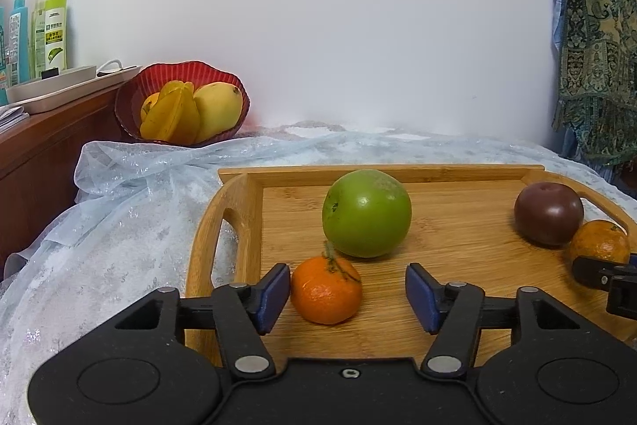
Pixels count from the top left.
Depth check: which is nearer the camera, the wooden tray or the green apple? green apple
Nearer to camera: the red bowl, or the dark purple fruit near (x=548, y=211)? dark purple fruit
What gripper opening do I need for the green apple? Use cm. 5.7
